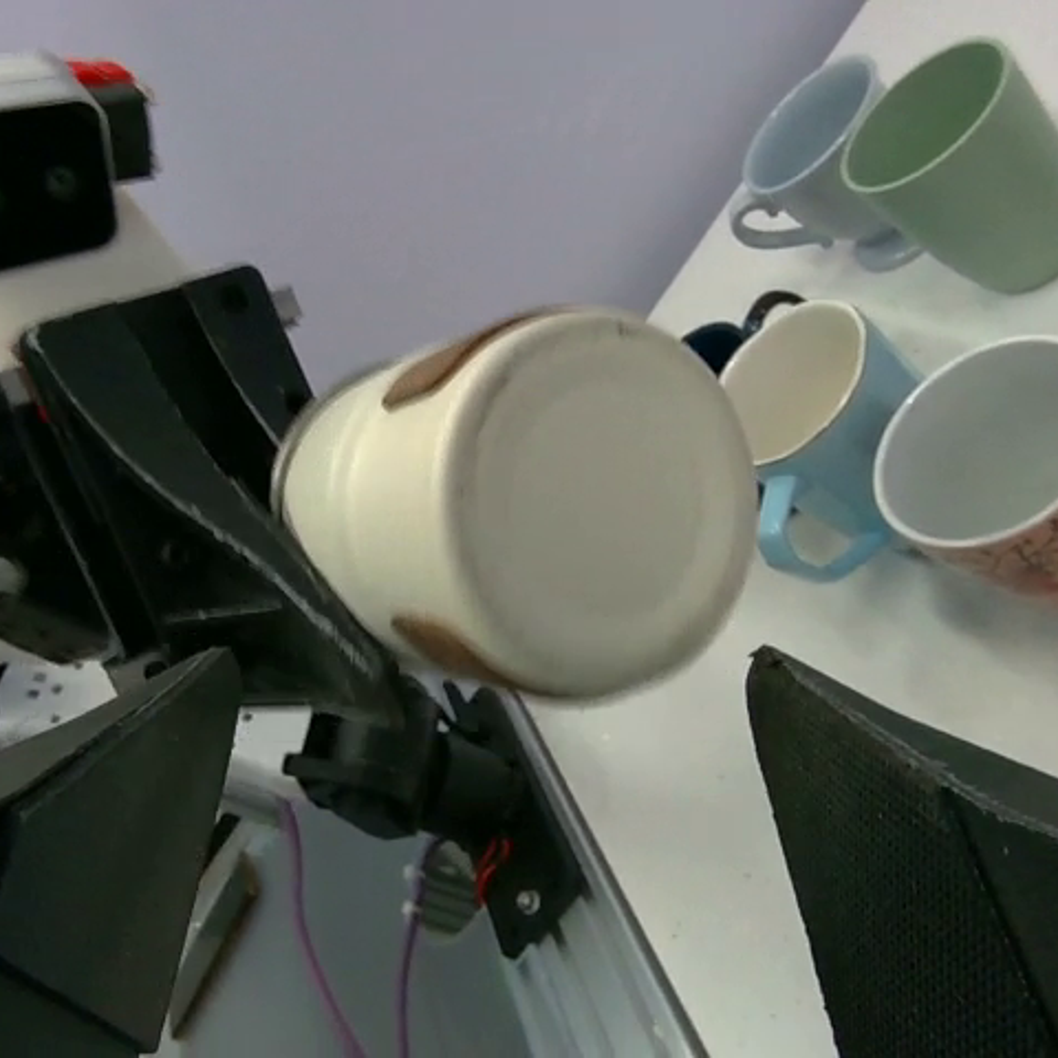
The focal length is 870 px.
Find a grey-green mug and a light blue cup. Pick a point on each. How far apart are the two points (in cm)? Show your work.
Grey-green mug: at (959, 159), depth ≈ 36.0 cm
Light blue cup: at (818, 384), depth ≈ 37.8 cm
Offset in the image plane ≈ 10.6 cm
Depth offset = 37.8 − 36.0 = 1.8 cm
Straight-line distance = √(offset in the image plane² + depth offset²) = √(10.6² + 1.8²) = 10.8 cm
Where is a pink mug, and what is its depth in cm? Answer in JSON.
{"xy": [1023, 468], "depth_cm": 32.9}
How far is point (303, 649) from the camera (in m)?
0.184
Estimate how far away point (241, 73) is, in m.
0.613
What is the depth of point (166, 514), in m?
0.196
